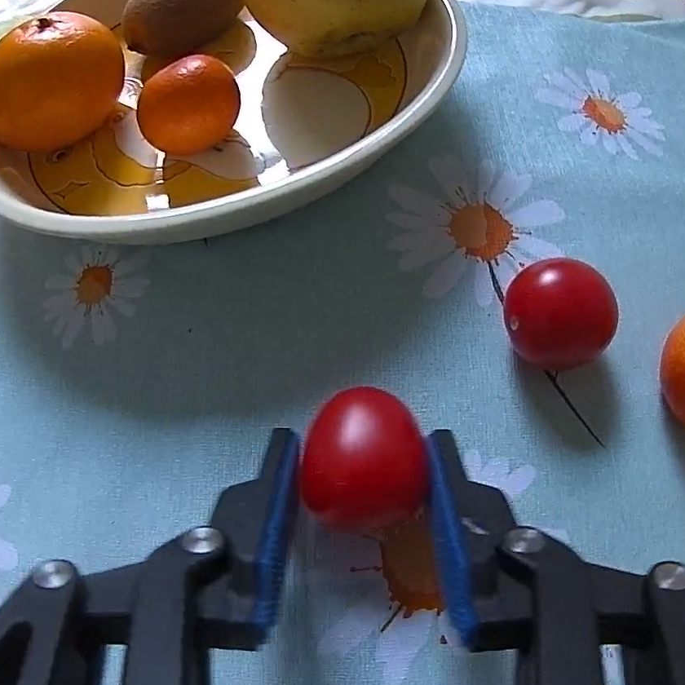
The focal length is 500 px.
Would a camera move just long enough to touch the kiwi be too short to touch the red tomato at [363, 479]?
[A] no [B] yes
A
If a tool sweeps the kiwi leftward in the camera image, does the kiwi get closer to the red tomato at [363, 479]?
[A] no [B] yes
A
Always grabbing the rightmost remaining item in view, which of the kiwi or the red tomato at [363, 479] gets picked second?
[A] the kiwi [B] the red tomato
A
